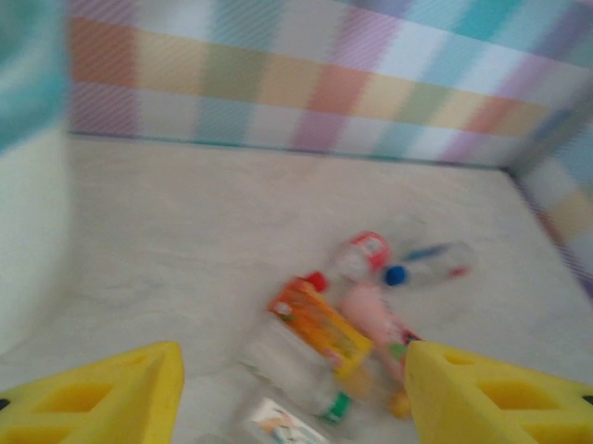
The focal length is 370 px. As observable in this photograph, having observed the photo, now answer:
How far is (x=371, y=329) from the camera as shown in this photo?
1.472ft

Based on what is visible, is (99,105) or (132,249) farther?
(99,105)

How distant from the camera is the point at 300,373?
1.255 ft

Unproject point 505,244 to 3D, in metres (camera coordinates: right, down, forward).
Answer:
(0.421, 0.042, 0.709)

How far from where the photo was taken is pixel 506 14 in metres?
0.543

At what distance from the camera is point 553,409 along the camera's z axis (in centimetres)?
6.0

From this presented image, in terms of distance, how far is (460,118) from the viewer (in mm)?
718

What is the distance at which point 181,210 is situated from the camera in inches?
20.22

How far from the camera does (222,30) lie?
18.57 inches

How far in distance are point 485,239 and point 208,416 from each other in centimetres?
58.6

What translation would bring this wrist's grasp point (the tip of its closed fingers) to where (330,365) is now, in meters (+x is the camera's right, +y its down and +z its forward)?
(0.044, 0.127, 0.319)

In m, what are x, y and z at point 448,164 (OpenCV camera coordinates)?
(0.365, -0.137, 0.838)

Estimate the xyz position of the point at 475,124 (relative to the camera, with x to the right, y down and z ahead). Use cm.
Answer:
(37.9, -20.3, 74.2)

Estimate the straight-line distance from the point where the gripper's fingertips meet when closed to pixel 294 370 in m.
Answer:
0.313

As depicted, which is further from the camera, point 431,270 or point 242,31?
point 431,270

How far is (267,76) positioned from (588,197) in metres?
0.725

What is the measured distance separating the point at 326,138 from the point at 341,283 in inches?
11.34

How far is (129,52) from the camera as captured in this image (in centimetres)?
46.9

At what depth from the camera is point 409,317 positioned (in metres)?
0.536

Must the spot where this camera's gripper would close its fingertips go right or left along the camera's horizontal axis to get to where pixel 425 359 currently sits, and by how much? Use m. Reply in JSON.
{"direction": "right", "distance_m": 0.029}

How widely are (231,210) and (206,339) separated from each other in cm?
19.4

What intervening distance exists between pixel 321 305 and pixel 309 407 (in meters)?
0.110

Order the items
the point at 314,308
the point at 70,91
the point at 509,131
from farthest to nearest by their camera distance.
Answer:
the point at 509,131 → the point at 70,91 → the point at 314,308

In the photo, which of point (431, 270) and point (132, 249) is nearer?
point (132, 249)

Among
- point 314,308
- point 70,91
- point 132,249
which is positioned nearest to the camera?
point 314,308

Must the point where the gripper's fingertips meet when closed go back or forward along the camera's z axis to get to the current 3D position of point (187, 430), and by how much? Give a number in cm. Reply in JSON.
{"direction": "forward", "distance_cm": 27.5}

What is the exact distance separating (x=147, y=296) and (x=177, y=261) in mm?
58
